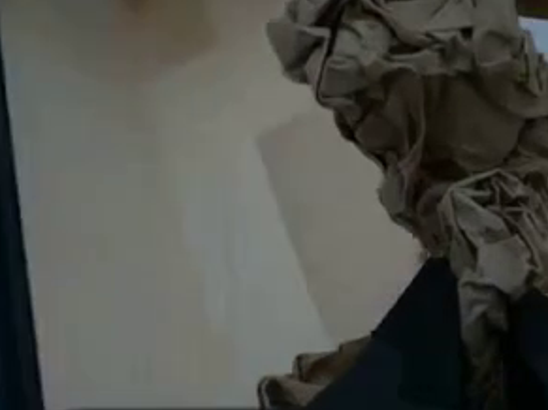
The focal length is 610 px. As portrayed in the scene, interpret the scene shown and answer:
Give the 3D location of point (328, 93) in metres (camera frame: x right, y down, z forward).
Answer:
(0.010, -0.019, 0.103)

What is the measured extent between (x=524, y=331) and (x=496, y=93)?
49mm

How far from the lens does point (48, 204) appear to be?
31.8cm

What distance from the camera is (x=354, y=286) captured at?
0.243 metres

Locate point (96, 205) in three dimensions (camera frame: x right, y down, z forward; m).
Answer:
(-0.081, 0.000, 0.308)

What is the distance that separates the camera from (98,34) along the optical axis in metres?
0.359

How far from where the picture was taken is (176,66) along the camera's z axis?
328 millimetres

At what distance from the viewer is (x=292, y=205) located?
0.268m

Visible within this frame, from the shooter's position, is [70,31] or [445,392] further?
[70,31]

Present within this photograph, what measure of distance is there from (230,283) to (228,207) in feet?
0.116

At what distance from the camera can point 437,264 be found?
95 mm

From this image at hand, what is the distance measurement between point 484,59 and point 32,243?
0.261 meters

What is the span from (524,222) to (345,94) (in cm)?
3.8

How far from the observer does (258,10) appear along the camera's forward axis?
323 mm

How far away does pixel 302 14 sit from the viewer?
10.7 cm

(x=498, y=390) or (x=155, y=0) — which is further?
(x=155, y=0)

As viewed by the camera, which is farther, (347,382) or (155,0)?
(155,0)
